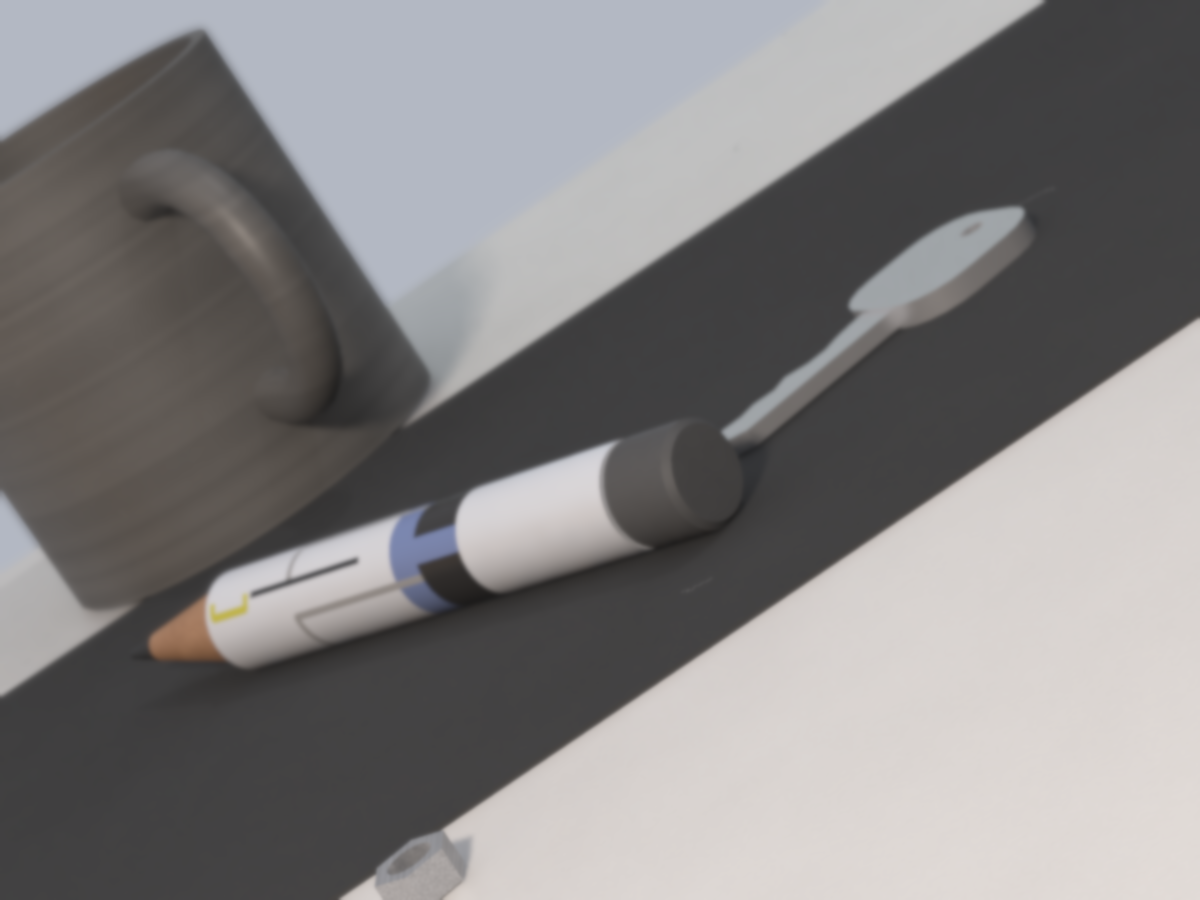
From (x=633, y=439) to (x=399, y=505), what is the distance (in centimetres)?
11.7

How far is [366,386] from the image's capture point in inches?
25.05

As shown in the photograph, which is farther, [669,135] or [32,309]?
[669,135]

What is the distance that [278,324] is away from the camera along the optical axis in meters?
0.59

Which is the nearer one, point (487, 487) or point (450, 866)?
point (450, 866)

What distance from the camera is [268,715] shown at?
0.52 meters

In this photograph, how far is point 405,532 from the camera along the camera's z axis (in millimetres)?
508

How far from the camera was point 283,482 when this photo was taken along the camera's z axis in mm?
625

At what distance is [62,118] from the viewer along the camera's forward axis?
681mm

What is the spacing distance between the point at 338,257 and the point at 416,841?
23.9 cm

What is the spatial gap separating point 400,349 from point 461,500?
5.97 inches

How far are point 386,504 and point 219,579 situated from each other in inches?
2.25

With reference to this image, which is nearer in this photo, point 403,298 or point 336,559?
point 336,559

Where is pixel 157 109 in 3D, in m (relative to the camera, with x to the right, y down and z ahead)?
(-0.079, -0.061, 0.617)

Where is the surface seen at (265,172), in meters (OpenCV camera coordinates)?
(-0.061, -0.051, 0.634)

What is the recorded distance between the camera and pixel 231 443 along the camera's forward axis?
24.48 inches

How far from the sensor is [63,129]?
0.68m
